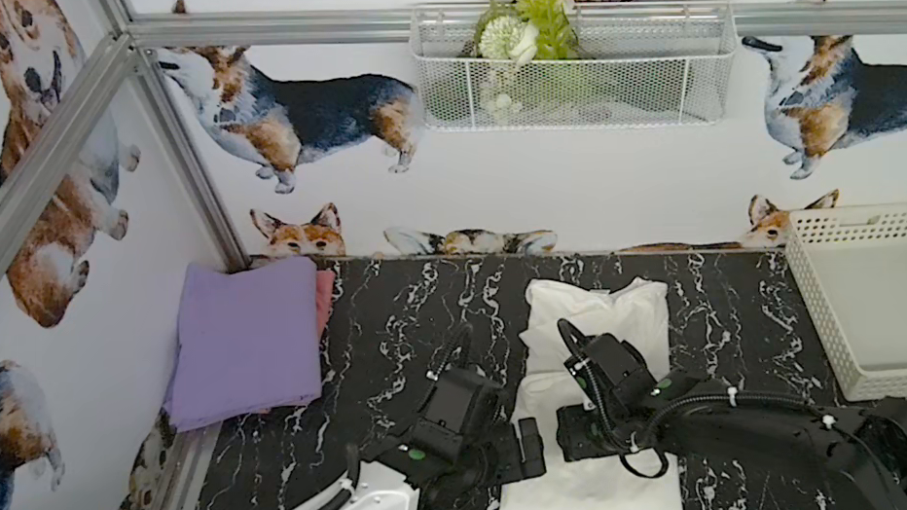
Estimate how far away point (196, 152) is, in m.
1.088
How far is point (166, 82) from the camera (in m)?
1.010
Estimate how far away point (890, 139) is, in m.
1.118
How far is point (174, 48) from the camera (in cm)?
98.0
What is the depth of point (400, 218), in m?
1.216
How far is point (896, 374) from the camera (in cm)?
99.5
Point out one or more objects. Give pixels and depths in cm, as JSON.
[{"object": "folded purple t-shirt", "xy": [248, 342], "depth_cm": 107.1}, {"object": "white plastic basket", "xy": [905, 309], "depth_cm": 112.4}, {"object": "artificial green fern plant", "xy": [530, 22], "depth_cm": 83.4}, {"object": "folded pink t-shirt", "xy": [324, 279], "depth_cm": 118.6}]
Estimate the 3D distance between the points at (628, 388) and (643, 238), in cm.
56.7
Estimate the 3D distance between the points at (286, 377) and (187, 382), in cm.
14.3
